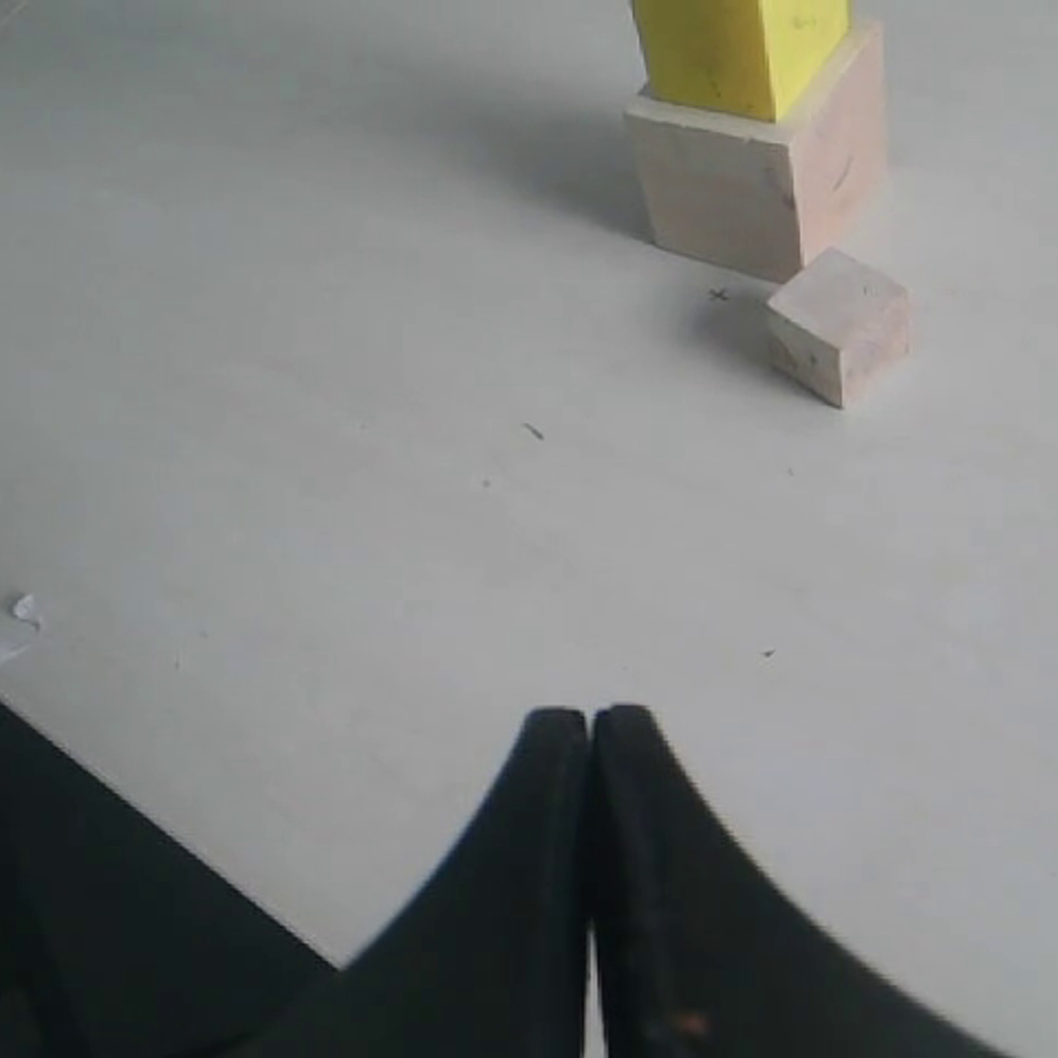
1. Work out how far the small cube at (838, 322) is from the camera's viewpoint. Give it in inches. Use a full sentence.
The small cube at (838, 322) has a depth from the camera of 16.5 in.
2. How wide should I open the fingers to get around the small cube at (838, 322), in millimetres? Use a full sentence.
Width-wise, the small cube at (838, 322) comes in at 55 mm.
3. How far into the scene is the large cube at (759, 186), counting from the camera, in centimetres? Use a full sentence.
The range from the camera to the large cube at (759, 186) is 45.0 cm.
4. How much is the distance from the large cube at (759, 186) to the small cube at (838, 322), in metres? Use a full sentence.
A string stretched from the large cube at (759, 186) to the small cube at (838, 322) would measure 0.073 m.
